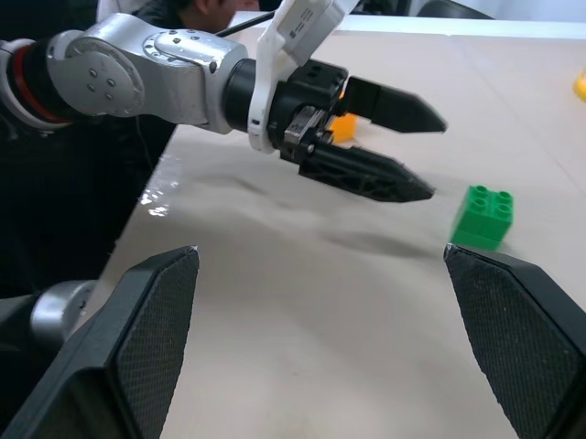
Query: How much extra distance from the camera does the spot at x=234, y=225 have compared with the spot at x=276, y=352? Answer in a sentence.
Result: The spot at x=234, y=225 sits 0.076 metres further back.
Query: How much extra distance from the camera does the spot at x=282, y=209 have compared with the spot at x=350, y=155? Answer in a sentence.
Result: The spot at x=282, y=209 sits 0.081 metres further back.
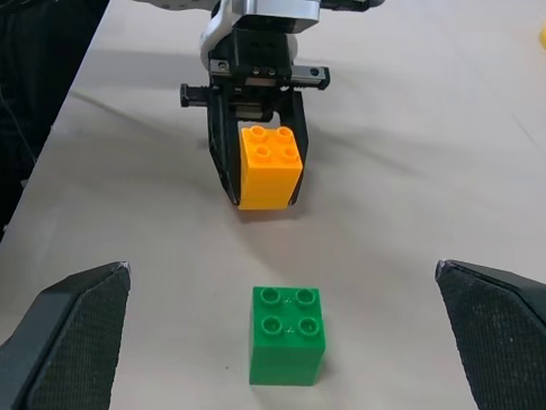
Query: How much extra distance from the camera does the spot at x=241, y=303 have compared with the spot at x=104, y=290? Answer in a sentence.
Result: The spot at x=241, y=303 sits 0.152 metres further back.
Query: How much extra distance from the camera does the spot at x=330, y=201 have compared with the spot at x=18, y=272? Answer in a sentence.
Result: The spot at x=330, y=201 sits 0.057 metres further back.
